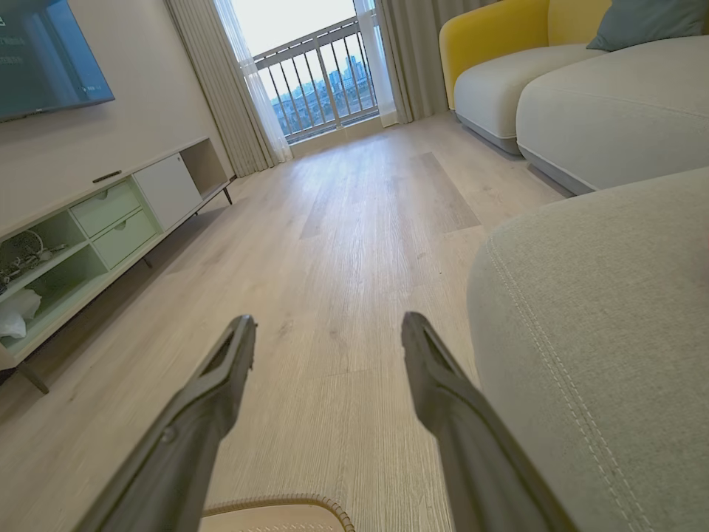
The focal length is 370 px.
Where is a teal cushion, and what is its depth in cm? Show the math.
Location: (639, 21)
Edges: (600, 25), (703, 25)
Size in the image = 703 − 600 = 103 px
Real size ≈ 35.8 cm
Depth = focal length × real size ÷ size in the image = 370 × 35.8 ÷ 103 = 128.6 cm
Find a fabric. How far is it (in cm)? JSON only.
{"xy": [639, 370], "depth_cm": 22.3}
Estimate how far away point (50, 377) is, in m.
1.296
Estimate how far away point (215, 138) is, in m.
3.449
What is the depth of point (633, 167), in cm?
78.1
